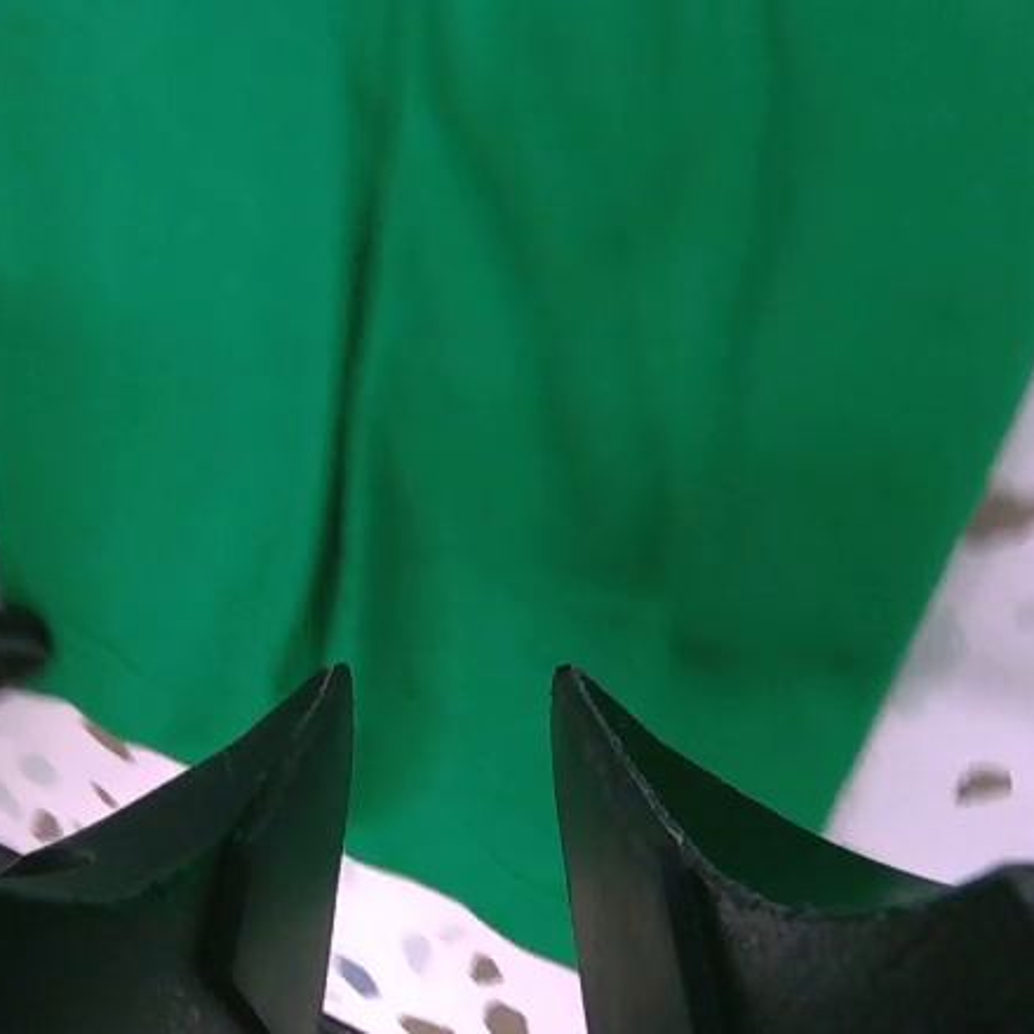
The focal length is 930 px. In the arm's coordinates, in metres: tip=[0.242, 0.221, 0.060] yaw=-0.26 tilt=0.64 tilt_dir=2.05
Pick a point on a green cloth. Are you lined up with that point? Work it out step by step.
Green cloth: at (447, 346)
Going straight down, the gripper lands at: (548, 589)
Error right in the image ≈ -0.020 m
Error up in the image ≈ 0.047 m
Image right, in the arm's axes = (cos(yaw), sin(yaw)) = (cos(-0.26), sin(-0.26)) = (0.966, -0.257)
Image up, in the arm's axes = (-sin(yaw), cos(yaw)) = (0.257, 0.966)
Move = error right * image right + error up * image up = -0.020 * (0.966, -0.257) + 0.047 * (0.257, 0.966) = (-0.007, 0.051) m
Target = tip + move = (0.242, 0.221) + (-0.007, 0.051) = (0.235, 0.272) m
Distance to move = sqrt((-0.007)^2 + 0.051^2) = 0.051 m
Lined up (within 0.02 m)? 0.051 >= 0.02, so no
